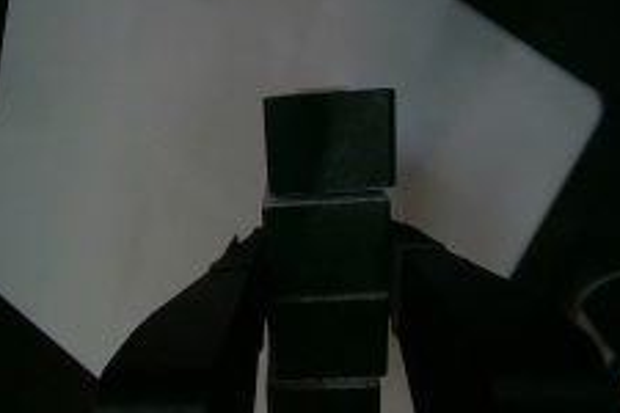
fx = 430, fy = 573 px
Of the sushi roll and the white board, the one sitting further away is the white board.
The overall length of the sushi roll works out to 0.04 m.
